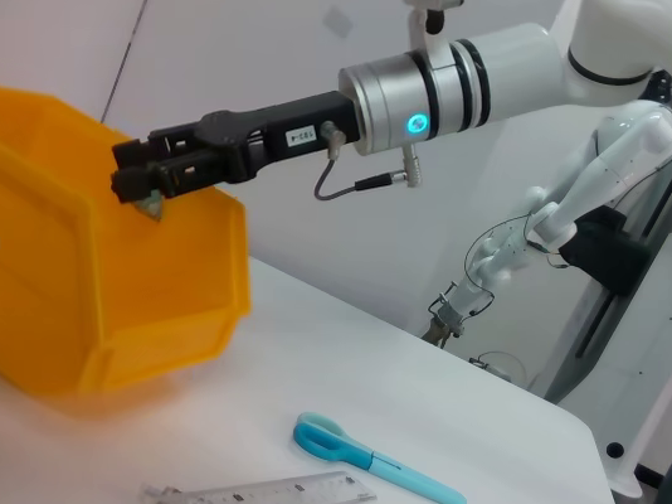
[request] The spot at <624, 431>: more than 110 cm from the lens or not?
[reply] yes
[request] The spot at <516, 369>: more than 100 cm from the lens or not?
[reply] yes
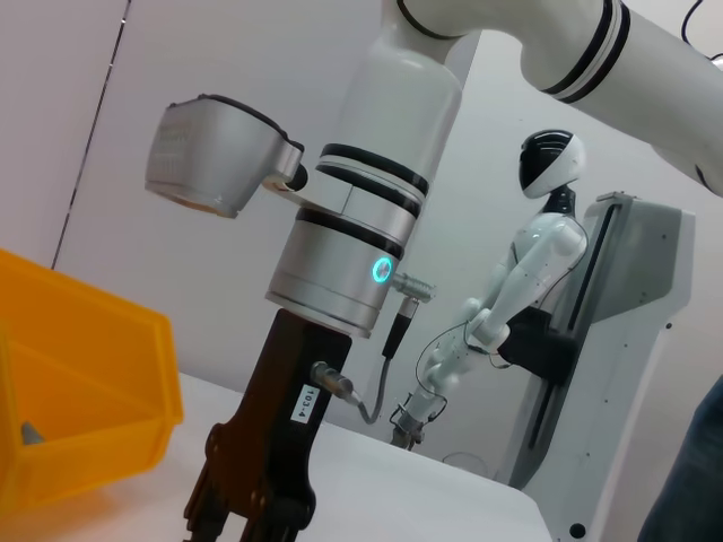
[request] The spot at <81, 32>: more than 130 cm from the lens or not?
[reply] no
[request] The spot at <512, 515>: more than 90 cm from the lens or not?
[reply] no
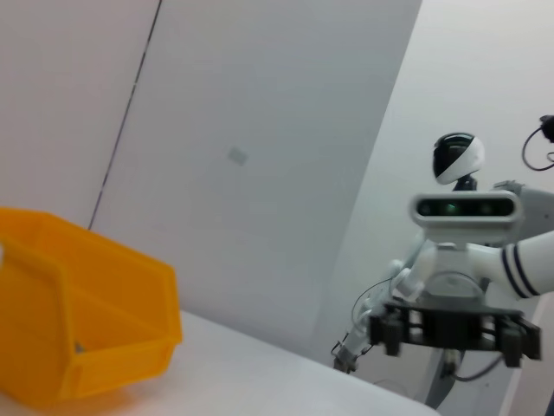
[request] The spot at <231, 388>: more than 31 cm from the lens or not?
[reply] yes
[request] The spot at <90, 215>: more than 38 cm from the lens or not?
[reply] yes
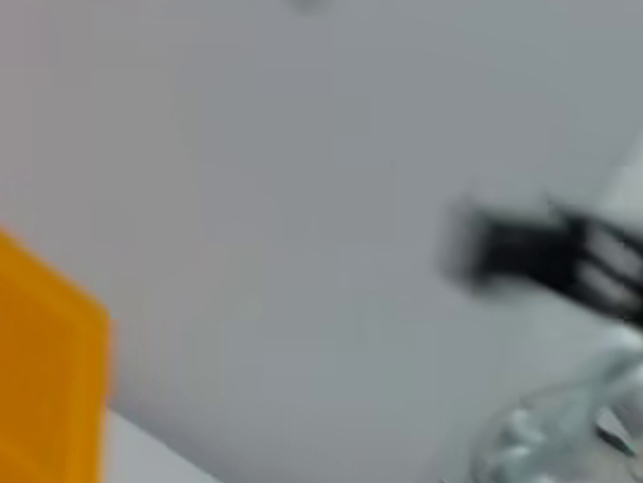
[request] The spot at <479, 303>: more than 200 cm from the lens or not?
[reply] no
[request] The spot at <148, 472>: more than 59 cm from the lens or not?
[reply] yes
